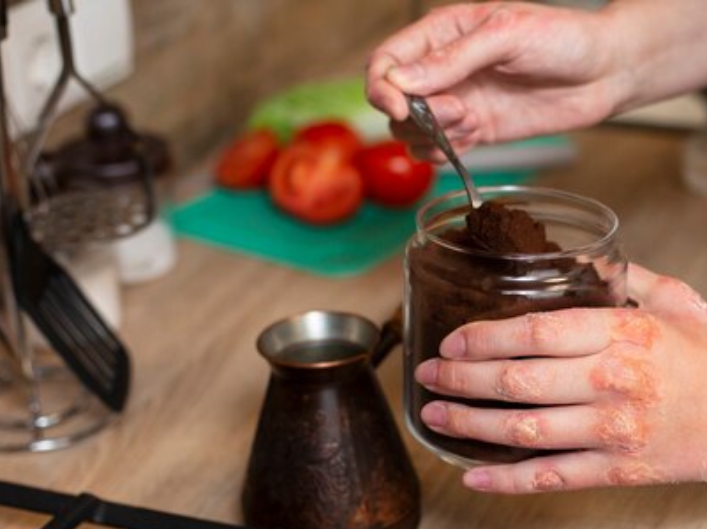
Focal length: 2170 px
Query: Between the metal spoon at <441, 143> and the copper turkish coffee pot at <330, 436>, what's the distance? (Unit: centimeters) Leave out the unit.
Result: 14.6
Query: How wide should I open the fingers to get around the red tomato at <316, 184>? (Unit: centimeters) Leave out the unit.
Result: 5.9
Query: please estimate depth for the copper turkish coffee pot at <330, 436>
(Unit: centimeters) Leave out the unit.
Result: 101.2
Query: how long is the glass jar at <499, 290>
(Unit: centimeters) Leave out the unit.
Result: 12.0
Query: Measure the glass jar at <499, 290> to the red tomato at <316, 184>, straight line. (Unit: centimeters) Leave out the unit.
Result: 45.7
